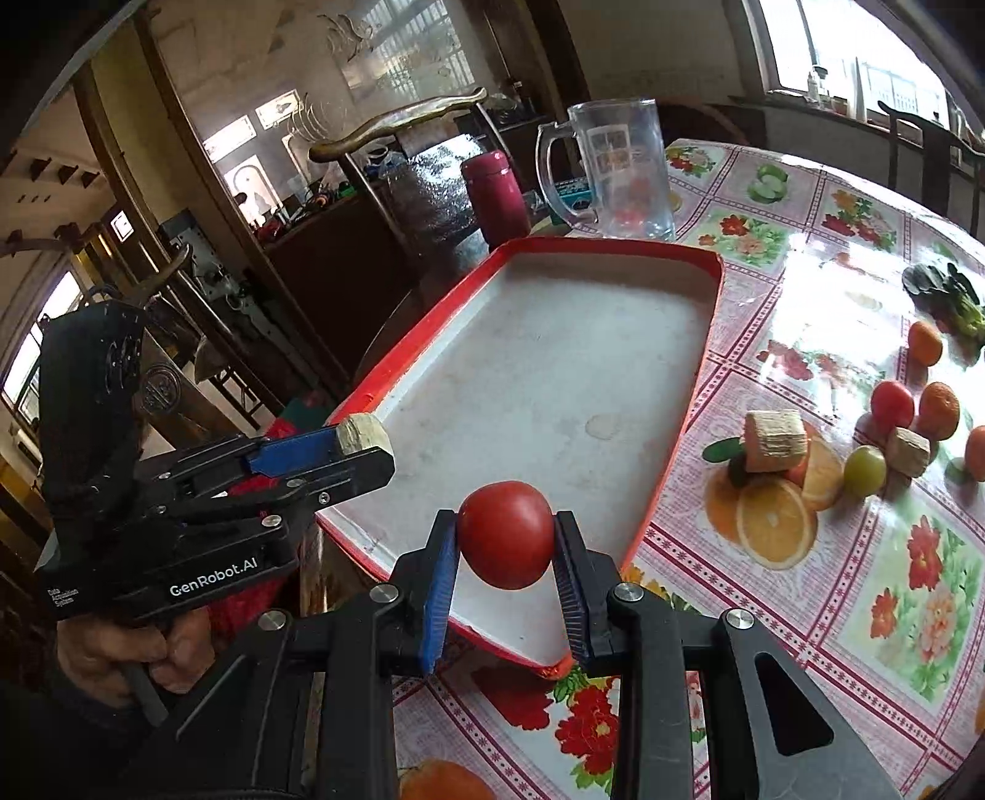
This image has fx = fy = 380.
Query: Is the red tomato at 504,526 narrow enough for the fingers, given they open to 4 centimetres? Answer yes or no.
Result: yes
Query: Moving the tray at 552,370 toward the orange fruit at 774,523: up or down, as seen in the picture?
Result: down
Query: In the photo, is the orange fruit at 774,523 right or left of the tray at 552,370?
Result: right
